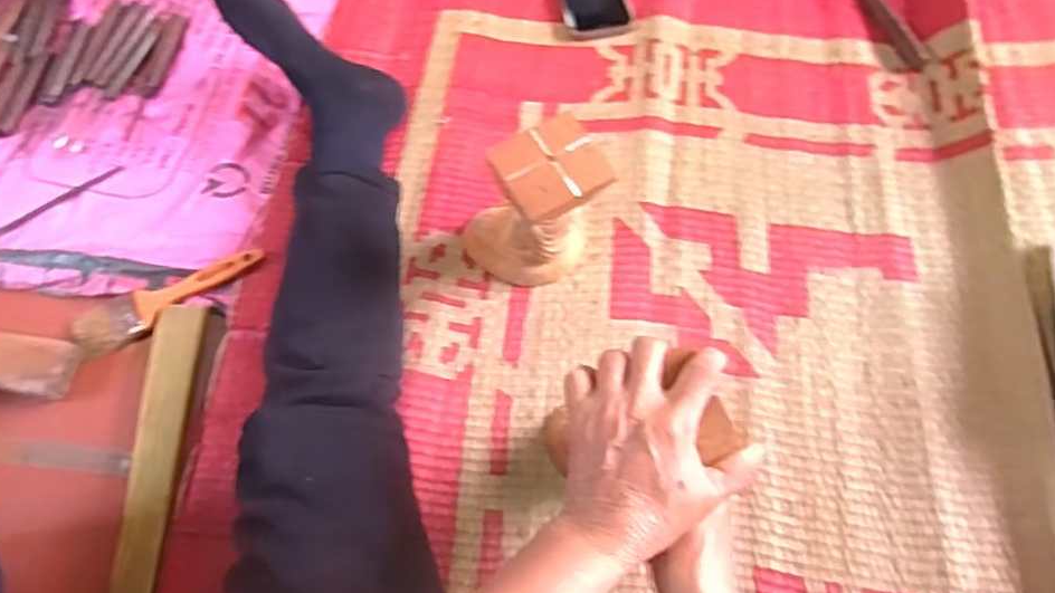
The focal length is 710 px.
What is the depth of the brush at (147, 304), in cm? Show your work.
Edge pixels: (71, 337), (263, 259)
Physical size parallel to the image plane: about 19.5 cm
Size in pixels = sqrt((263 - 71)^2 + (337 - 259)^2) = 207 px
Depth = focal length * physical size / size in pixels = 710 * 19.5 / 207 = 66.9 cm
